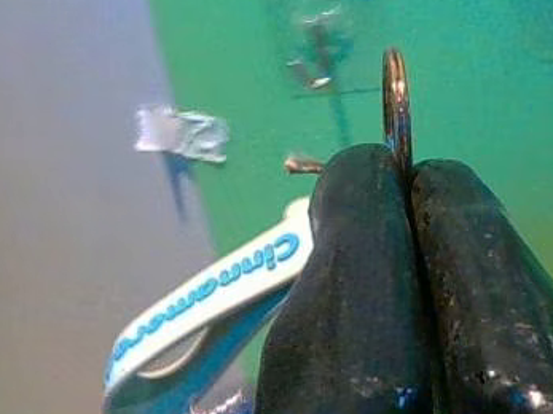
between the keys at [397, 104] and the spot at [498, 77] which is further from camera
The spot at [498, 77] is farther.
between the spot at [195, 156] and the spot at [268, 77] which is further from camera
The spot at [195, 156] is farther.
What distance is the spot at [513, 319] from the camera at (cm)?
Its depth is about 5.9cm.
